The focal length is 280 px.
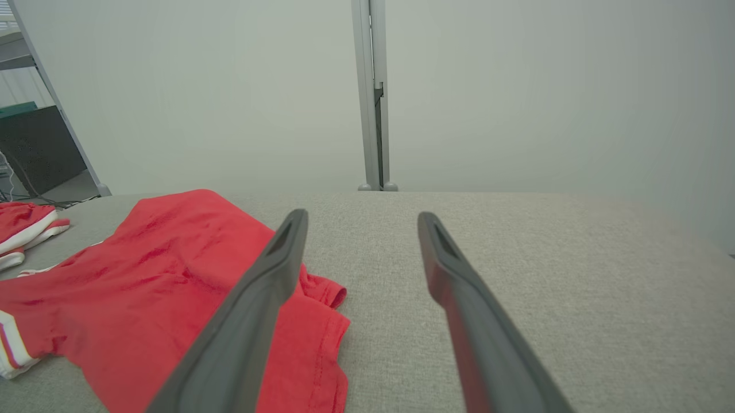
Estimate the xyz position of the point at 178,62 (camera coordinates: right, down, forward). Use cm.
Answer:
(-48.1, -36.6, 70.6)

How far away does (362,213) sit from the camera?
0.394 meters

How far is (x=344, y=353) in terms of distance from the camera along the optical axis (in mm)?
214

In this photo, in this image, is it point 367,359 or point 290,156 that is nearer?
point 367,359

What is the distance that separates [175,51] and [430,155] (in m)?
0.699

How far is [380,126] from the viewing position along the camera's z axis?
0.706 m

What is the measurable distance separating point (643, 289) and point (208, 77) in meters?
0.901

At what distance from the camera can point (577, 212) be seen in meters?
0.371

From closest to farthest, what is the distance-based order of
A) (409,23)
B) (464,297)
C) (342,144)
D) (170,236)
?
(464,297), (170,236), (409,23), (342,144)

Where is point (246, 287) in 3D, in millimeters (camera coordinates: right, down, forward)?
(-31, 22, 72)

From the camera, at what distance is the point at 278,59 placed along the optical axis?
25.99 inches

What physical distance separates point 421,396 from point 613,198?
0.418 metres

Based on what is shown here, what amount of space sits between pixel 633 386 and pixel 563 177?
0.620 m

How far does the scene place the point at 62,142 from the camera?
67.43 inches

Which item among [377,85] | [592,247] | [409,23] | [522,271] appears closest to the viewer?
[522,271]

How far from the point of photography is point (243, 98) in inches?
28.43

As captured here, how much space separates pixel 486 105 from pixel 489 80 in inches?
2.12

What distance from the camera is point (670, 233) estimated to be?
1.032 feet

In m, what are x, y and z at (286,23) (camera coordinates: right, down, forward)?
(-0.177, -0.404, 0.619)

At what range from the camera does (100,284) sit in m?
0.273

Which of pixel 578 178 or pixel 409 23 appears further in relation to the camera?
pixel 578 178

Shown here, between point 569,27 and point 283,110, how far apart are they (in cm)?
65.2
